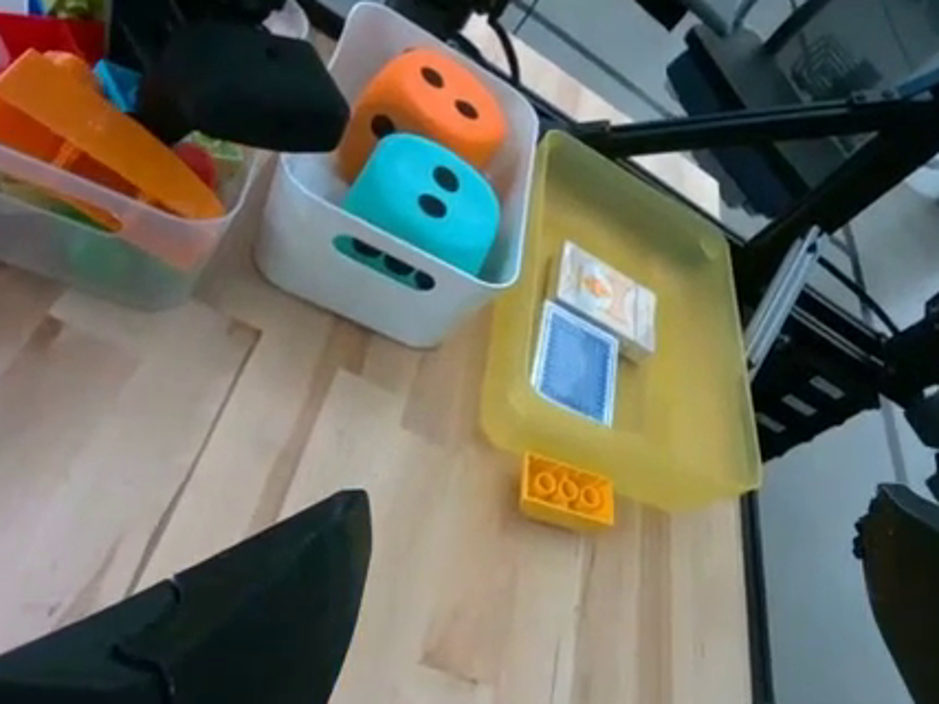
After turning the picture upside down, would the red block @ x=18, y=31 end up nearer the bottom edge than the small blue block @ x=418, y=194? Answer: Yes
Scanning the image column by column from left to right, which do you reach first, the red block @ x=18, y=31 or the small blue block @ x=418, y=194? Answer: The red block
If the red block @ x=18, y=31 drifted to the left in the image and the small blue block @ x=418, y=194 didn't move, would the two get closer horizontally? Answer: No
